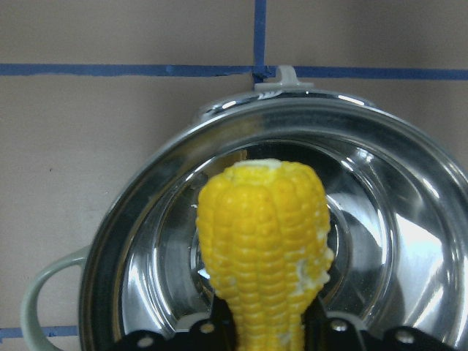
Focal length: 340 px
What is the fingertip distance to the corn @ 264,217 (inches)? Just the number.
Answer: 2.2
